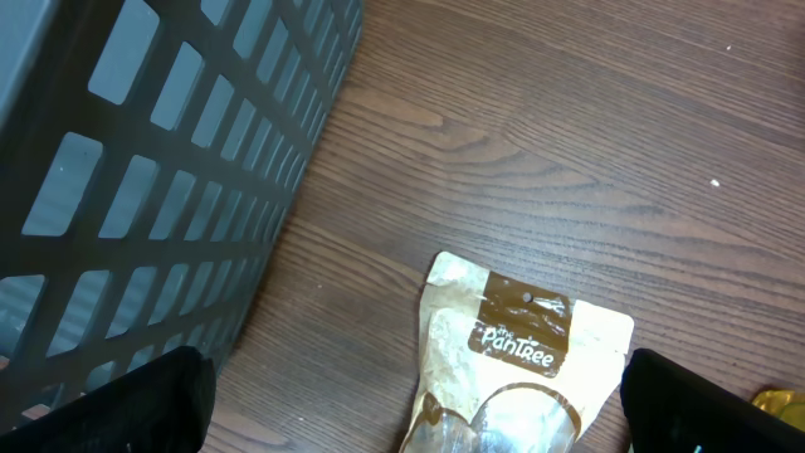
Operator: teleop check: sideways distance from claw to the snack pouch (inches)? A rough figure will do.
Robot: 3 right
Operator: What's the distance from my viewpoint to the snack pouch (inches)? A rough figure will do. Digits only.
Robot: 12
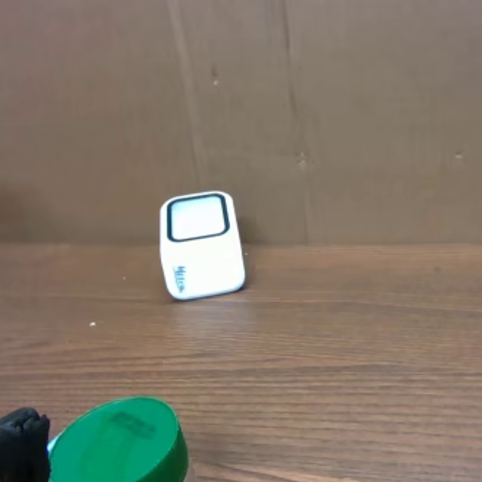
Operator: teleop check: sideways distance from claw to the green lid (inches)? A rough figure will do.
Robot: 3 left
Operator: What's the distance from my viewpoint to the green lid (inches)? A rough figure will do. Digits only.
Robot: 9
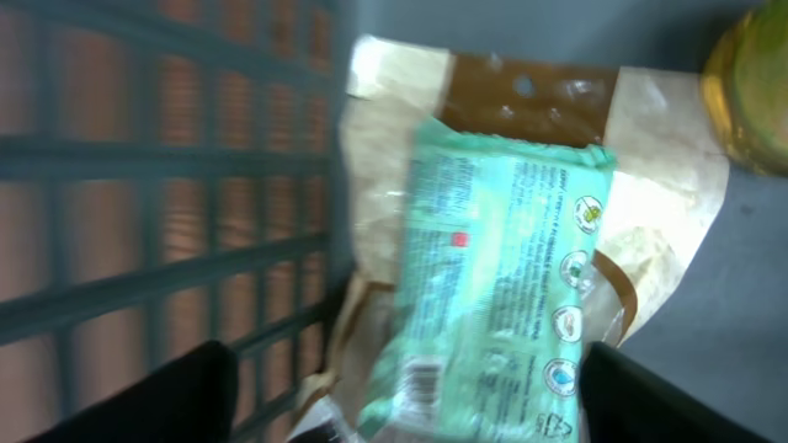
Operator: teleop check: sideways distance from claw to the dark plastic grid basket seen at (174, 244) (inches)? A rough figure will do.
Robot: 3 left
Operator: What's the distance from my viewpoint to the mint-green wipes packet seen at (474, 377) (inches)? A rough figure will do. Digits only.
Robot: 6
